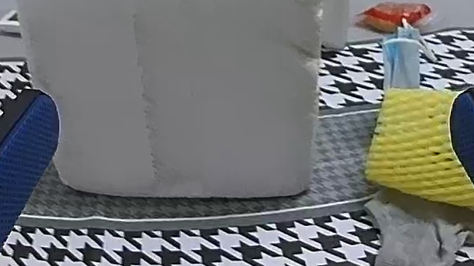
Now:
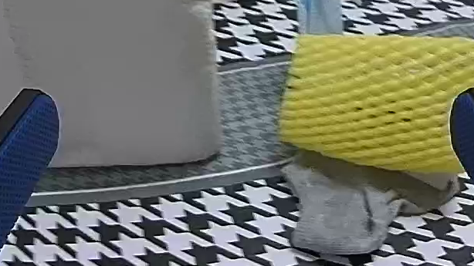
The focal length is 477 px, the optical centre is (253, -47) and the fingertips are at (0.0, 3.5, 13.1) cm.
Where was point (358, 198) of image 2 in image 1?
[430, 229]
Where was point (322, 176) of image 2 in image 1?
[400, 210]
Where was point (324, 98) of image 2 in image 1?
[407, 143]
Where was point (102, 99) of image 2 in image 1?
[214, 139]
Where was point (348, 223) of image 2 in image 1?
[422, 250]
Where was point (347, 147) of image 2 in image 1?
[425, 186]
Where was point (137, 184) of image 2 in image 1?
[235, 214]
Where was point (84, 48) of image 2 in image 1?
[206, 95]
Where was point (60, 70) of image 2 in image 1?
[180, 113]
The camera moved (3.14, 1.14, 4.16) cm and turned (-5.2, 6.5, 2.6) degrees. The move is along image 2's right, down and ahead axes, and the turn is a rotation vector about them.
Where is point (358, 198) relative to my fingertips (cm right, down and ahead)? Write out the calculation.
In image 1: (430, 229)
Lens distortion: too large to triangulate
Depth ≈ 22.8 cm
Right of the camera ≈ 5.6 cm
Down from the camera ≈ 13.2 cm
From the fingertips = (right, down, depth) - fingertips = (5.6, 13.2, 22.8) - (0.0, 3.5, 13.1) = (5.6, 9.7, 9.7) cm
Would the fingertips close on that exact spot? no
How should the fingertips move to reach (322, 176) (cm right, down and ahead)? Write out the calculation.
In image 1: (400, 210)
Lens distortion: too large to triangulate
Depth ≈ 24.6 cm
Right of the camera ≈ 3.9 cm
Down from the camera ≈ 12.6 cm
From the fingertips = (right, down, depth) - fingertips = (3.9, 12.6, 24.6) - (0.0, 3.5, 13.1) = (3.9, 9.1, 11.5) cm
Would the fingertips close on that exact spot? no
